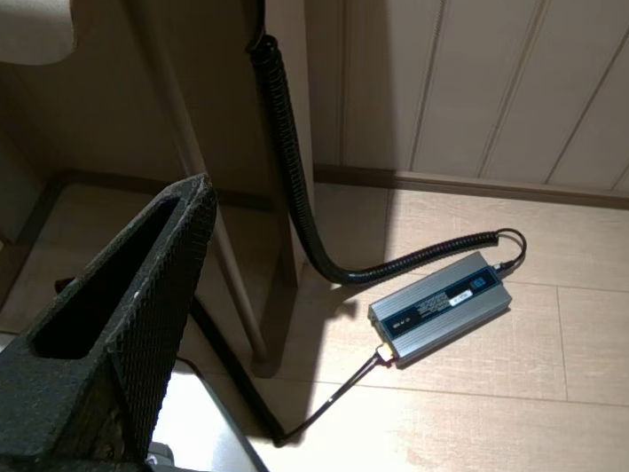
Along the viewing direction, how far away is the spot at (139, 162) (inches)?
44.1in

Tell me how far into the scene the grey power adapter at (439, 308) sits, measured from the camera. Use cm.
96.0cm

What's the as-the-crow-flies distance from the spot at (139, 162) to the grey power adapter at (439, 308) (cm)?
62.1cm

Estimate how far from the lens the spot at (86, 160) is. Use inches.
44.9in

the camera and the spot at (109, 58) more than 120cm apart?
no

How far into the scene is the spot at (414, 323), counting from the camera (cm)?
95.2cm

